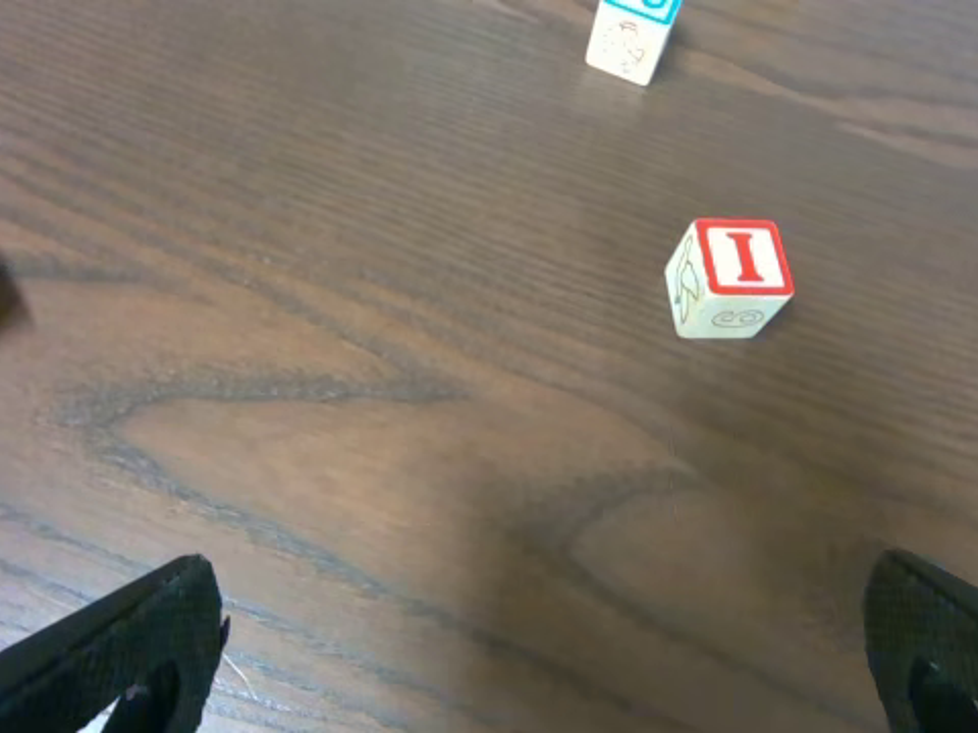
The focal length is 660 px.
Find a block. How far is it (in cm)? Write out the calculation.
Position in the image: (730, 284)
Edge pixels: (667, 278), (791, 278)
Apparent size = 791 - 667 = 124 px
True size: about 4.2 cm
Distance = focal length * true size / apparent size = 660 * 4.2 / 124 = 22.4 cm
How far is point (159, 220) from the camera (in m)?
0.224
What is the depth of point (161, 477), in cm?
18.9
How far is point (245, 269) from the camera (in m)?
0.221
